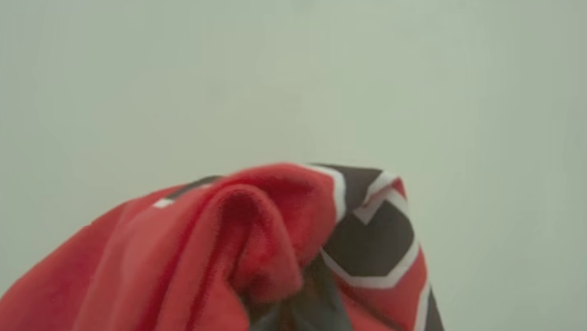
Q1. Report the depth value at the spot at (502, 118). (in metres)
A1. approximately 0.60 metres

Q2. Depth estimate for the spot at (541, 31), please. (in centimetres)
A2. approximately 61 centimetres

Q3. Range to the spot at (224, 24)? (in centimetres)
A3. approximately 51 centimetres

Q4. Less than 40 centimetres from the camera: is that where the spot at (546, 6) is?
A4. no

